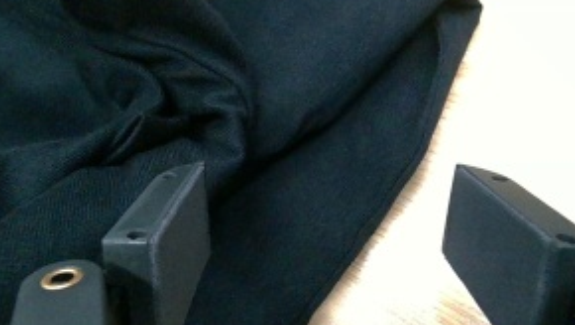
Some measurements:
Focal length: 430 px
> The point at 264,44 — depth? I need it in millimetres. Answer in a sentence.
The point at 264,44 sits 178 mm from the camera.
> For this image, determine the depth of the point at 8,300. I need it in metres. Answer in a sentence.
Looking through the camera, the point at 8,300 is about 0.099 m away.
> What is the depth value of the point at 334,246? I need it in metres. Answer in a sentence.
The point at 334,246 appears at a camera distance of 0.127 m.
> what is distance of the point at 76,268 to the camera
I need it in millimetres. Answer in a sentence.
Relative to the camera, the point at 76,268 sits at a depth of 69 mm.
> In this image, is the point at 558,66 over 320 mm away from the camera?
no
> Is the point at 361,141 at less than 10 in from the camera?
yes
